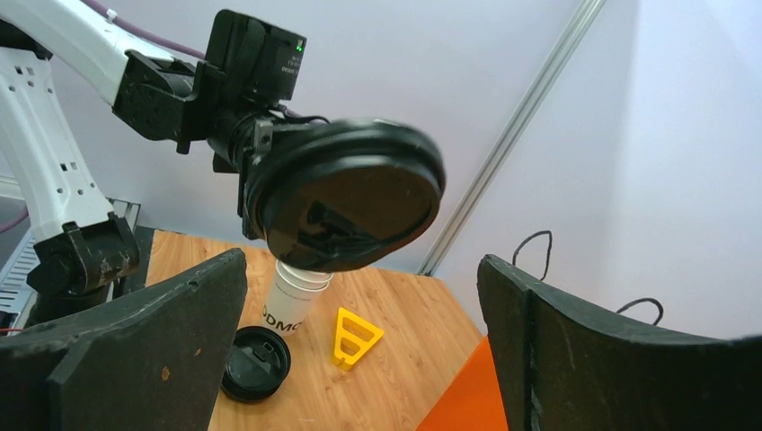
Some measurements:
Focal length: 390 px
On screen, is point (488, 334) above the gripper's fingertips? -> no
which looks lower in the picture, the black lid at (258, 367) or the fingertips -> the black lid at (258, 367)
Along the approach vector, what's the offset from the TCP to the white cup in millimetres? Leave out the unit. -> 199
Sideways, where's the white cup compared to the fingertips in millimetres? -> left by 112
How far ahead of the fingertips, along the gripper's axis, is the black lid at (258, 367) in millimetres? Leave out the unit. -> 84
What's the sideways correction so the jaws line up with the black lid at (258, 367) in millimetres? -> left by 150
